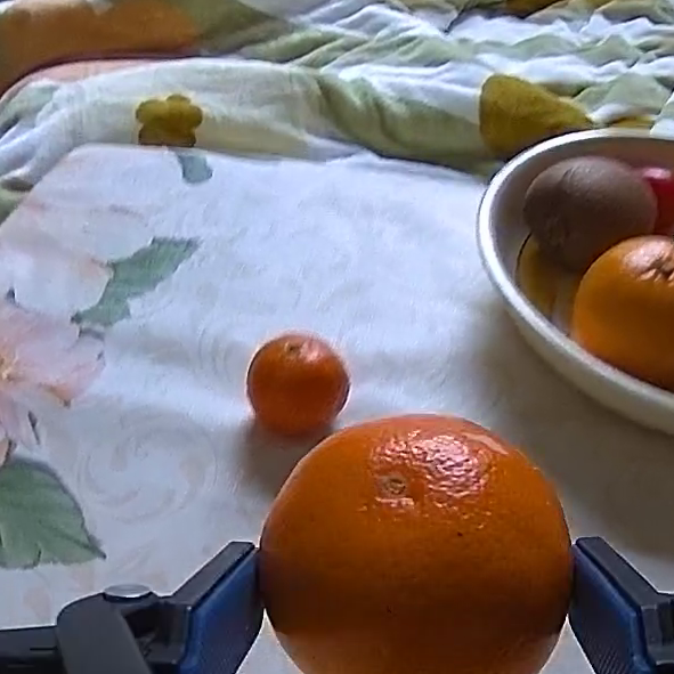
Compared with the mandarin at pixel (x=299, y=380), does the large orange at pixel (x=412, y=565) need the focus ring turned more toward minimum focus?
Yes

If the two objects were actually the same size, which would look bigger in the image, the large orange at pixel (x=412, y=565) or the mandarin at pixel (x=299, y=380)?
The large orange

